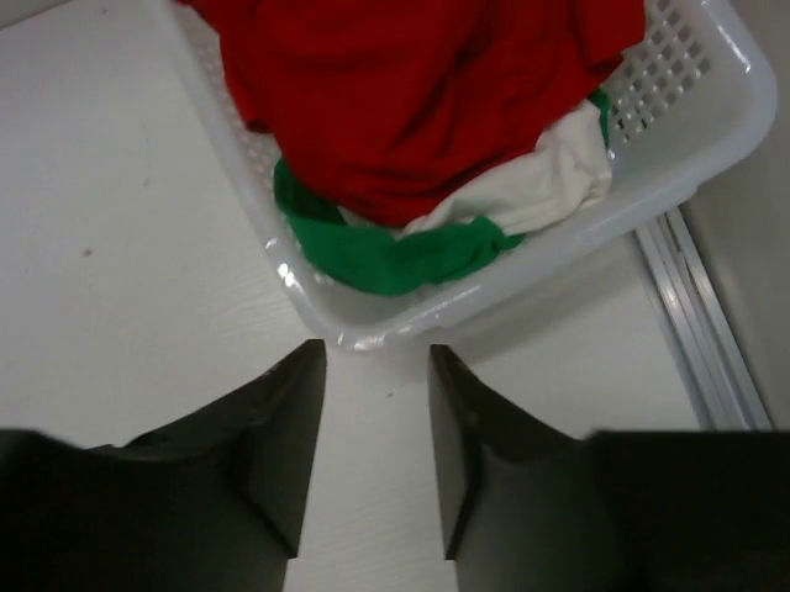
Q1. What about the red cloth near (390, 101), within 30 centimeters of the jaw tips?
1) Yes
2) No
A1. 1) Yes

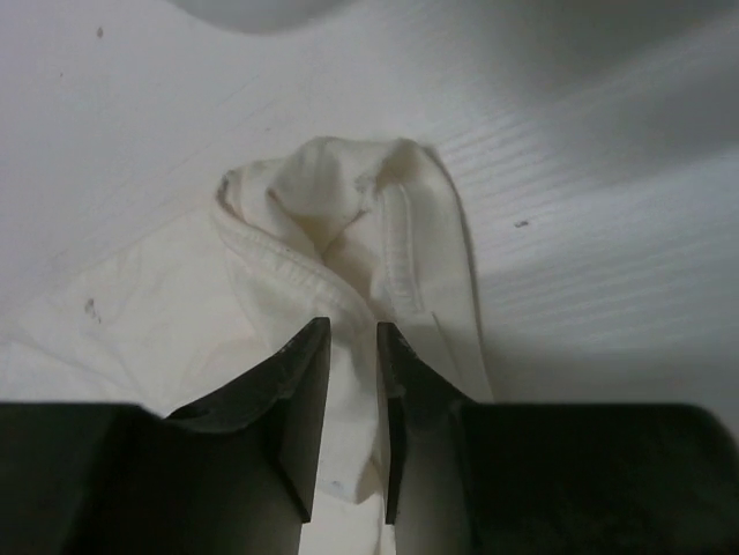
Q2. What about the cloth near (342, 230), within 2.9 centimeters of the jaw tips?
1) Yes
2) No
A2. 2) No

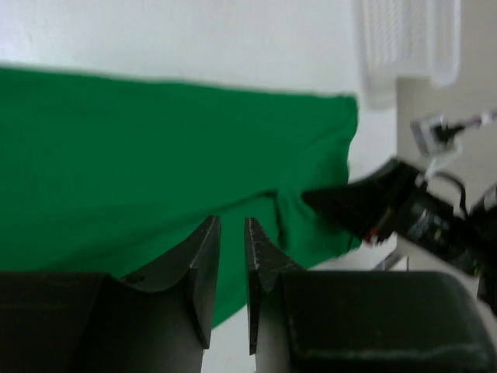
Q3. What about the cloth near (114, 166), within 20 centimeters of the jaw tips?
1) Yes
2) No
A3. 1) Yes

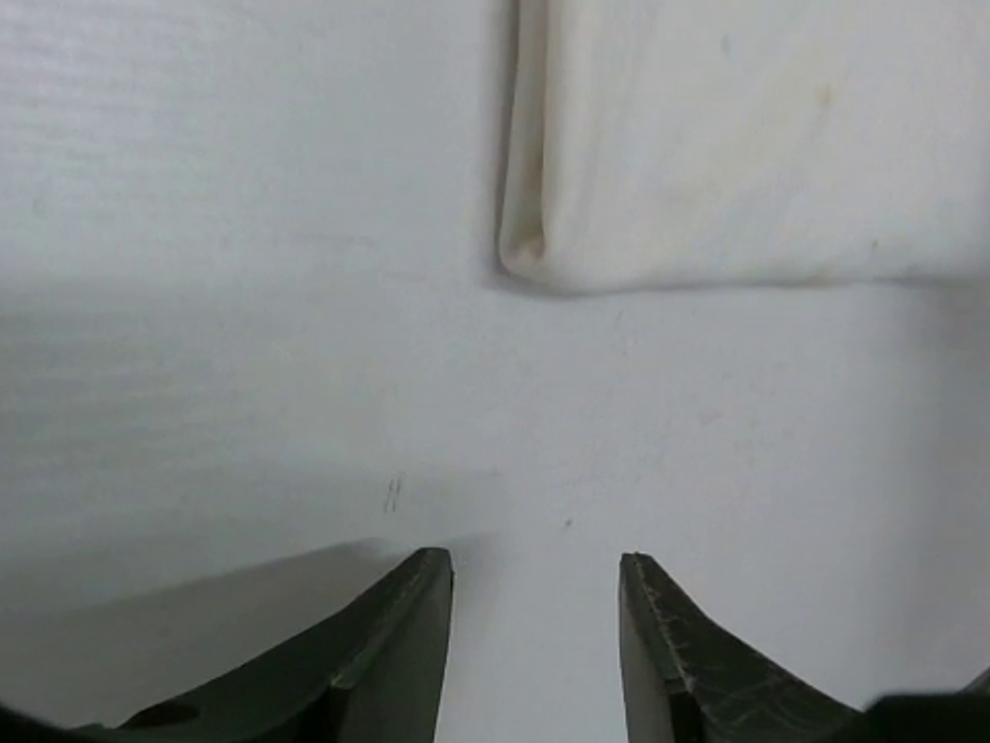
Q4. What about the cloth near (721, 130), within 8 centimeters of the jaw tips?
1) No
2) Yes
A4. 1) No

